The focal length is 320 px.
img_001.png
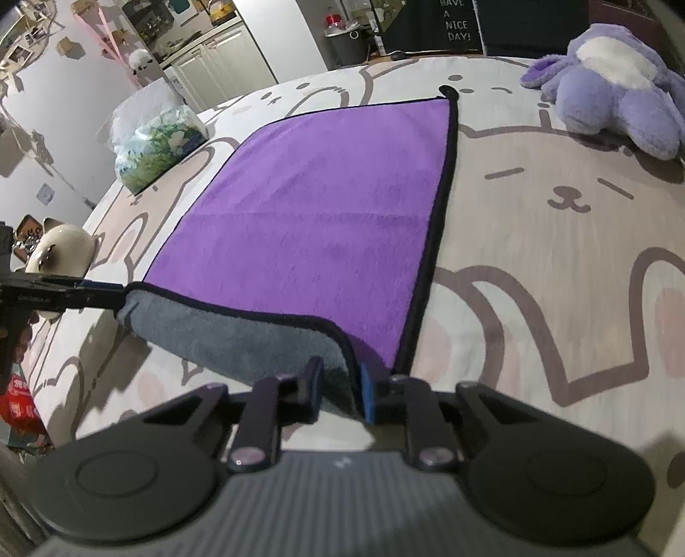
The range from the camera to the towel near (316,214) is 260 mm.
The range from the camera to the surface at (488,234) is 200 mm.
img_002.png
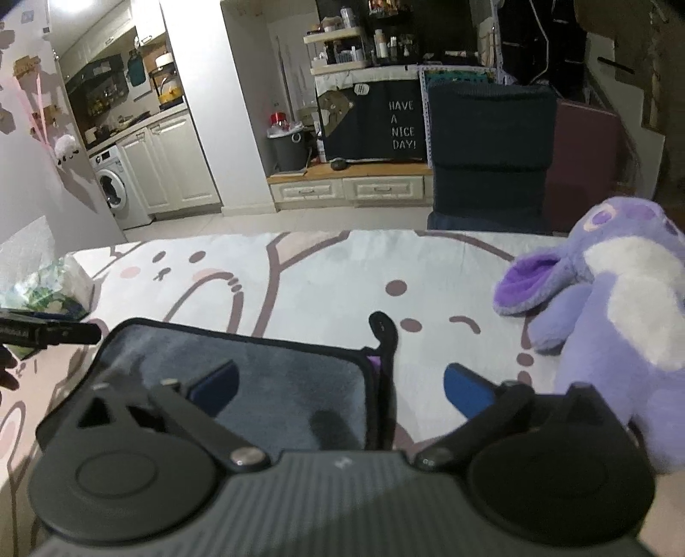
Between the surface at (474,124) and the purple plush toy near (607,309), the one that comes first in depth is the purple plush toy near (607,309).
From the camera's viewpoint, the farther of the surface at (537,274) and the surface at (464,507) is the surface at (537,274).
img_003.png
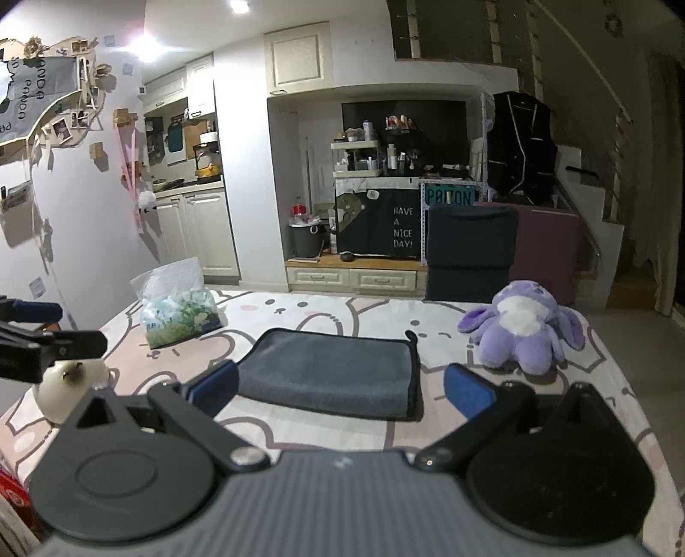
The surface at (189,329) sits 618 mm from the camera.
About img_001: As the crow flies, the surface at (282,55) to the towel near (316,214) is 2195 mm.
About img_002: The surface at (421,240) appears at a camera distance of 331 mm.
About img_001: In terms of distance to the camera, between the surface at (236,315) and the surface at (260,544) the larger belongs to the surface at (236,315).
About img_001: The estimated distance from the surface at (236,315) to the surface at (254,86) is 2550 mm.
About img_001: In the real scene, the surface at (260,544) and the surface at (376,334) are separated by 156 mm, point to point.
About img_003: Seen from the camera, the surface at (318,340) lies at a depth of 590 mm.
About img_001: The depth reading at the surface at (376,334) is 187 mm.
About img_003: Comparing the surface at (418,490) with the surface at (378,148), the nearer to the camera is the surface at (418,490).
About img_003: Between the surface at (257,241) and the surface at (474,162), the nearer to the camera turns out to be the surface at (474,162).
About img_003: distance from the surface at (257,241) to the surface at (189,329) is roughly 1884 mm
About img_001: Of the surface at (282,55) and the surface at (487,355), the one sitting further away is the surface at (282,55).
